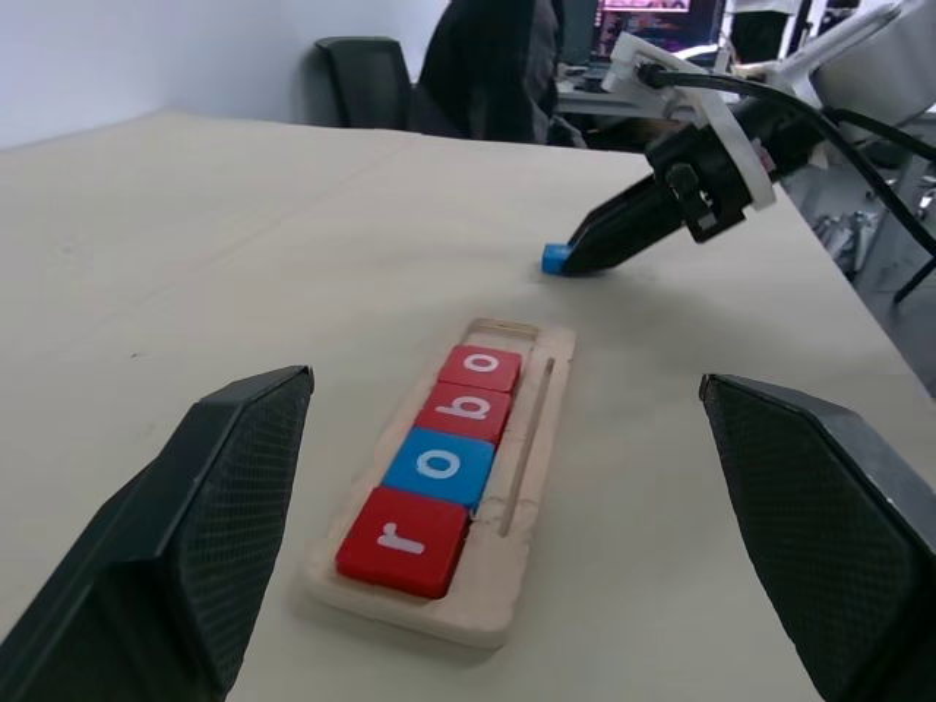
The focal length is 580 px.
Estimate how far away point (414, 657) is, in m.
0.14
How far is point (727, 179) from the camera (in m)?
0.27
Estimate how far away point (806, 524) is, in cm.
7.2
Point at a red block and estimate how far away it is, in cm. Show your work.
Pixel: (404, 540)
Edge pixels: (351, 527), (459, 555)
Span in the image = sqrt((459 - 351)^2 + (555 - 527)^2) = 112 px
Physical span ≈ 3.0 cm
Distance from the camera = focal length * physical span / span in the image = 580 * 3.0 / 112 = 15.5 cm
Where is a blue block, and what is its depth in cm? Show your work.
Pixel: (443, 467)
Edge pixels: (398, 453), (485, 477)
Span in the image = sqrt((485 - 398)^2 + (477 - 453)^2) = 90 px
Physical span ≈ 2.9 cm
Distance from the camera = focal length * physical span / span in the image = 580 * 2.9 / 90 = 18.7 cm
